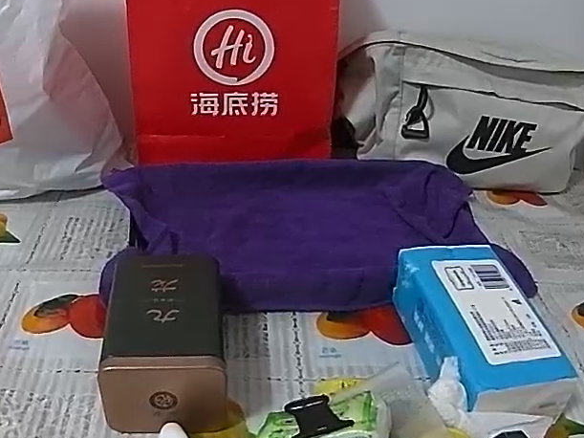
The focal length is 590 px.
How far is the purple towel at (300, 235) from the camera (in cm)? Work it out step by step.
True size ≈ 33.9 cm
Endpoints: (135, 235), (483, 235)
Apparent size = 483 - 135 = 348 px
Distance from the camera = focal length · true size / apparent size = 590 · 33.9 / 348 = 57.5 cm
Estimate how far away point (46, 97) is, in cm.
54.1
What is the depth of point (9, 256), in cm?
54.5
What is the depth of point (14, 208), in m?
0.620
